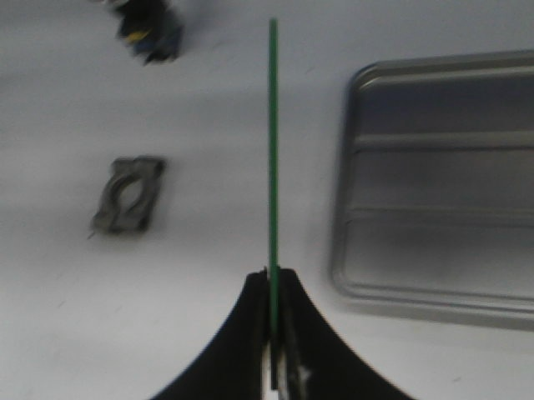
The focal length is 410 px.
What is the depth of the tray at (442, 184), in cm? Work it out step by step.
Physical size ~ 15.9 cm
Edge pixels: (431, 57), (431, 319)
Apparent size = 319 - 57 = 262 px
Distance = focal length * physical size / apparent size = 410 * 15.9 / 262 = 24.9 cm
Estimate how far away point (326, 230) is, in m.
0.256
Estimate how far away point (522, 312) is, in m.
0.209
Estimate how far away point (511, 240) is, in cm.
22.1
